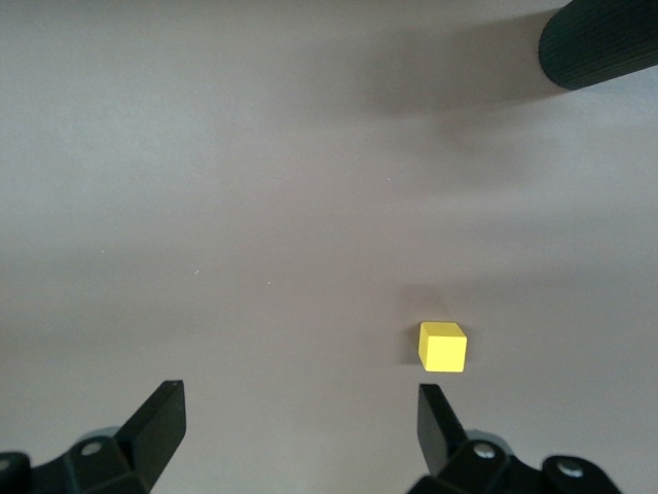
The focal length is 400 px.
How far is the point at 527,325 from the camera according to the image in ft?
1.800

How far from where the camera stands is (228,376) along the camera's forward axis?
1.885ft

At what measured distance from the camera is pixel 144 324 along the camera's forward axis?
0.560 meters

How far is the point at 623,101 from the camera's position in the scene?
1.591 feet

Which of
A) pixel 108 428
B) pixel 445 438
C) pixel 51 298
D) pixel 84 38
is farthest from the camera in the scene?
pixel 108 428

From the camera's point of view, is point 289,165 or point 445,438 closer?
point 445,438

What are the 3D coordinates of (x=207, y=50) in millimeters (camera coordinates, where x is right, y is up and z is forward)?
(-152, 241, 482)

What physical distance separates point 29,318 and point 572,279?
758 mm

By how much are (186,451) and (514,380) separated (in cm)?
50.0

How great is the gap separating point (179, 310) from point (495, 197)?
452mm

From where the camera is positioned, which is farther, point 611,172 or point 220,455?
point 220,455

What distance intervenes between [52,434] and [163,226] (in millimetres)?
380

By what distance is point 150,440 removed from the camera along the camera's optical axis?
0.122m

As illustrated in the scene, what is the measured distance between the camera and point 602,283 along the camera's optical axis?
1.751 ft

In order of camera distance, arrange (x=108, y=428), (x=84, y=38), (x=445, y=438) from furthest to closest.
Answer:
(x=108, y=428) > (x=84, y=38) > (x=445, y=438)

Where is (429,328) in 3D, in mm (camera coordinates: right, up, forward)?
(129, -106, 526)

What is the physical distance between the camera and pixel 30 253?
1.773 ft

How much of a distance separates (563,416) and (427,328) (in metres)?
0.259

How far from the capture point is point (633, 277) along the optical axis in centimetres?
53.1

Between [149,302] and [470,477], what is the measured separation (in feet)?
1.772

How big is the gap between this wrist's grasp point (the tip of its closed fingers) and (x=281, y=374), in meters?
0.430

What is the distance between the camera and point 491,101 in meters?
0.487

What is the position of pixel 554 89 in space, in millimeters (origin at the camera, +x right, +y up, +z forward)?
(274, 196, 483)

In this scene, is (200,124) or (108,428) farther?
(108,428)

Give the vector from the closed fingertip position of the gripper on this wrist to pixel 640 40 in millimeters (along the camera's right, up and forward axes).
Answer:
(255, 224, 149)

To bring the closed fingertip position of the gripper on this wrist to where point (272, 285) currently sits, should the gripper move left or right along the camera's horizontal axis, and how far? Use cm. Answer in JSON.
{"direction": "left", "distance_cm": 6.9}

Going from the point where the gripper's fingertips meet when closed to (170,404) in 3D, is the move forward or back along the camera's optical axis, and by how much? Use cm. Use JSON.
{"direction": "back", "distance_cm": 2.8}
